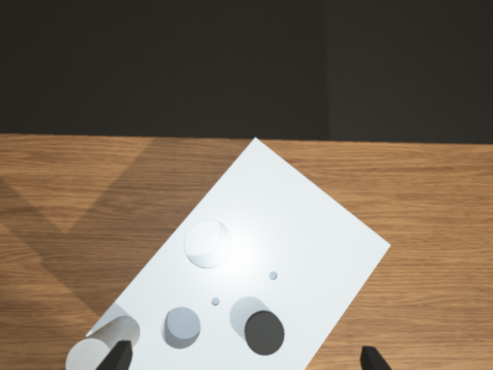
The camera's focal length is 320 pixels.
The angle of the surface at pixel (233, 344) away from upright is 90 deg.
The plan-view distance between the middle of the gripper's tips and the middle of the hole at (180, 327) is 5.3 centimetres.
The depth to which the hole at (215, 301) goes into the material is 0.5 centimetres.
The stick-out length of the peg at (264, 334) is 1.0 centimetres.
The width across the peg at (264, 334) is 3.2 centimetres.
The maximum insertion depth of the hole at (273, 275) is 0.7 centimetres.
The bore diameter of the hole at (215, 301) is 0.7 centimetres.
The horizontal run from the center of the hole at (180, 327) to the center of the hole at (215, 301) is 3.5 centimetres.
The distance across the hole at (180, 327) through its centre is 3.3 centimetres.
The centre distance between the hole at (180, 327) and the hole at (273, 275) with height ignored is 8.7 centimetres.
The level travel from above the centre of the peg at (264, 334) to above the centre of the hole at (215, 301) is 4.7 centimetres.
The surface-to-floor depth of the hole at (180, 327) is 2.8 centimetres.
